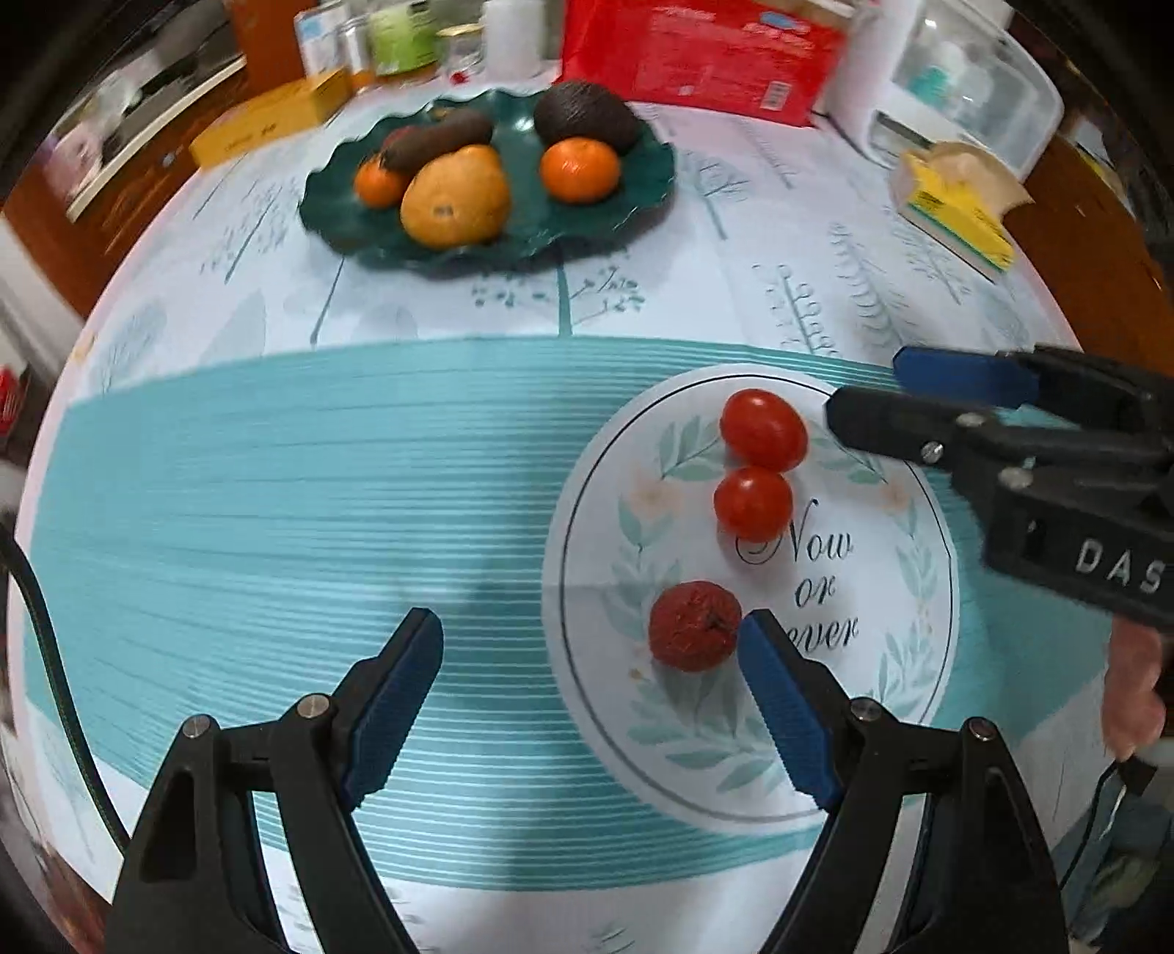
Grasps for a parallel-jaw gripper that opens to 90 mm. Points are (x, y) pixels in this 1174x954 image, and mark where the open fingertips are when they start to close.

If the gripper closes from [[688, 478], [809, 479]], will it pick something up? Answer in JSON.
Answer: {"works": true}

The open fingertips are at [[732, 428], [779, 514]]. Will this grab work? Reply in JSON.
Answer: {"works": false, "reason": "too_narrow"}

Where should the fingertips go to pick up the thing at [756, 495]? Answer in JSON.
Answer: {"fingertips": [[678, 453], [820, 487]]}

